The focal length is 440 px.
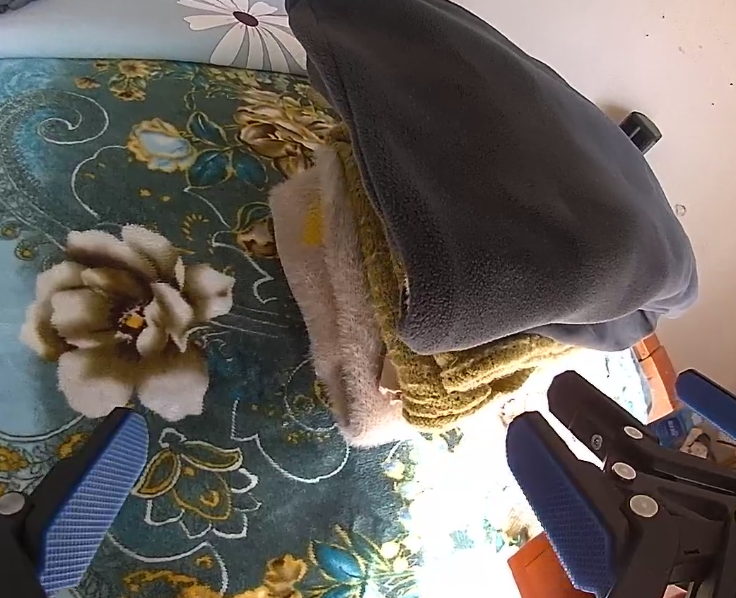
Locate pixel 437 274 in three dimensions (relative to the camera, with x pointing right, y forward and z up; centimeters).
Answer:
(2.0, 12.1, 0.7)

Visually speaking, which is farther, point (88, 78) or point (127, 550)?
point (88, 78)

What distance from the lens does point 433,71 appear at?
0.521 feet

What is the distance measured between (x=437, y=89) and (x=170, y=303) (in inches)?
9.80

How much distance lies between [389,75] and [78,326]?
259 mm

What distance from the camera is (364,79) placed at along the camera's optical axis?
15.0 centimetres

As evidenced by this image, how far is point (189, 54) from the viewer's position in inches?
18.19

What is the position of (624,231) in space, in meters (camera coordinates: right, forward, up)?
(0.121, 0.175, 0.030)

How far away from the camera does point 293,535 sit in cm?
26.5

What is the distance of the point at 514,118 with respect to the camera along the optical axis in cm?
16.3

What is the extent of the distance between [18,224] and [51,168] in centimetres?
7.2

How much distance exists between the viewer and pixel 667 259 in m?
0.21

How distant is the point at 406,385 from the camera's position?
0.810ft

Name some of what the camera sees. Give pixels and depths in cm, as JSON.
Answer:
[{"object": "dark grey fleece", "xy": [486, 182], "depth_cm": 14.0}, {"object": "olive knit", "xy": [457, 387], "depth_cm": 23.0}]

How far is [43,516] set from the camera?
0.204 ft

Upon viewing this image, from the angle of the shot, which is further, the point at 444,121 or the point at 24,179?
the point at 24,179

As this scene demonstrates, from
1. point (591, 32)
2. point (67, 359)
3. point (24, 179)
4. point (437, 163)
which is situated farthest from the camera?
point (591, 32)

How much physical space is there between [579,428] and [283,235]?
0.25 m
